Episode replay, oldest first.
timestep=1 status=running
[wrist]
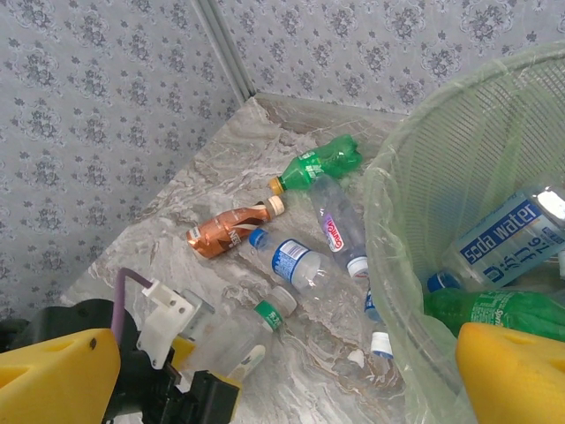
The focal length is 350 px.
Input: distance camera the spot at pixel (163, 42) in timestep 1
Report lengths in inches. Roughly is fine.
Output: roughly 28 inches
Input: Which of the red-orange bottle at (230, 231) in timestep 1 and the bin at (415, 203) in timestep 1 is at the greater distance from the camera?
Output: the red-orange bottle
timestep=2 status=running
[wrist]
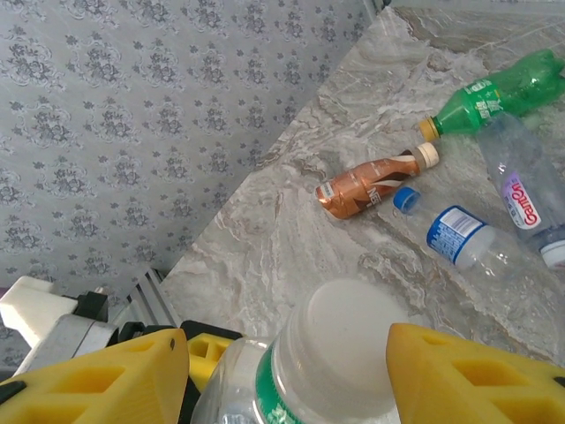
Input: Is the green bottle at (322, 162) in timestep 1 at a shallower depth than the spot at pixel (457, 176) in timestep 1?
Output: no
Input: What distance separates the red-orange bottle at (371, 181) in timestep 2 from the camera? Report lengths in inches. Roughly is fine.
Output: roughly 18 inches
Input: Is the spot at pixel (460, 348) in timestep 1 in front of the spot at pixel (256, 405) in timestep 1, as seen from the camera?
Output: yes
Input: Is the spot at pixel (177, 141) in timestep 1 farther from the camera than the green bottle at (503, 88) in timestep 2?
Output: yes
